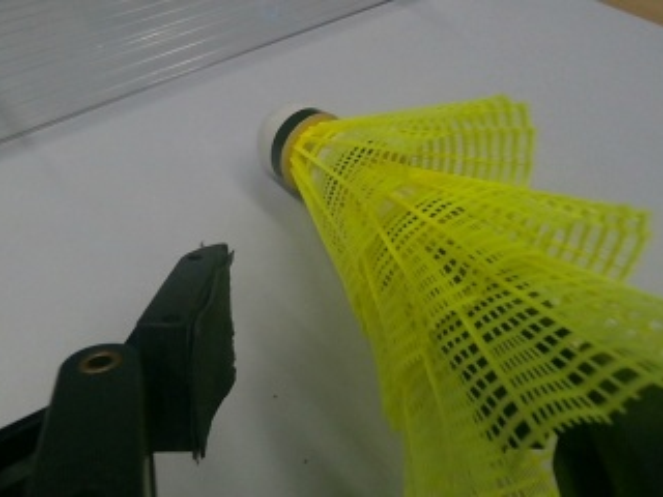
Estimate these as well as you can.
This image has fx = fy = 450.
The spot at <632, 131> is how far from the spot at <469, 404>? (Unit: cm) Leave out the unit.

18.3

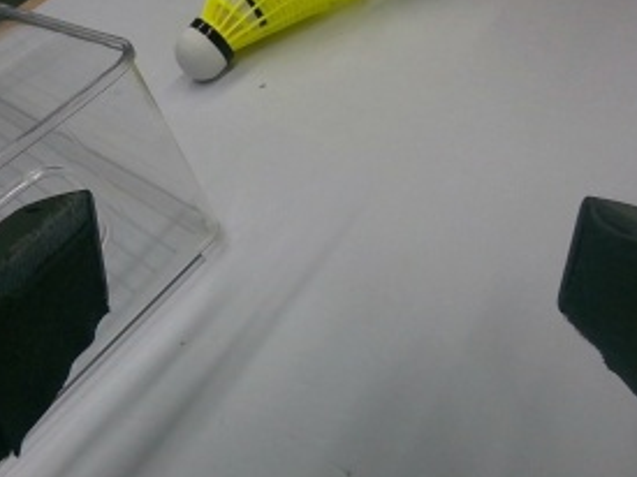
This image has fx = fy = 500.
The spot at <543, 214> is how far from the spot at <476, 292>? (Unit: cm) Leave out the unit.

3.8

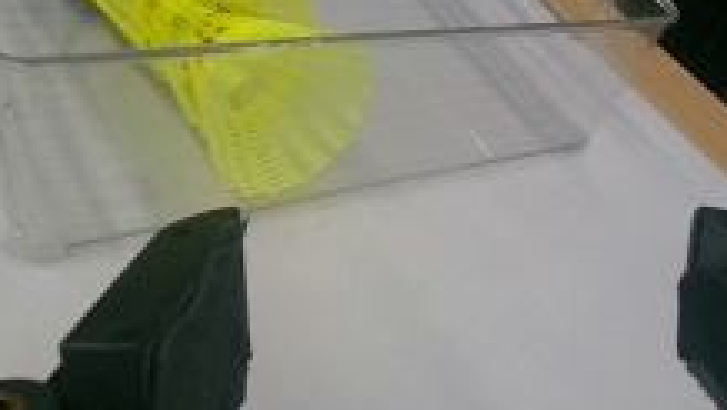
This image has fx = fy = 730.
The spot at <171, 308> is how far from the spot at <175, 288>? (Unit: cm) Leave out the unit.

0.4

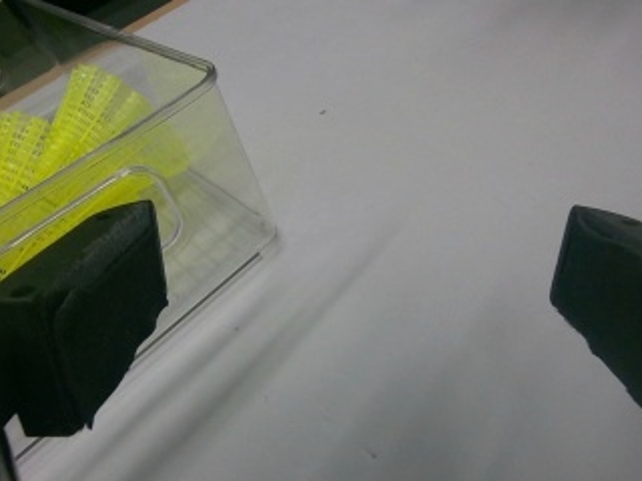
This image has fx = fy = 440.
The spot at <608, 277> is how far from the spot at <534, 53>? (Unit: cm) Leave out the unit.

21.3

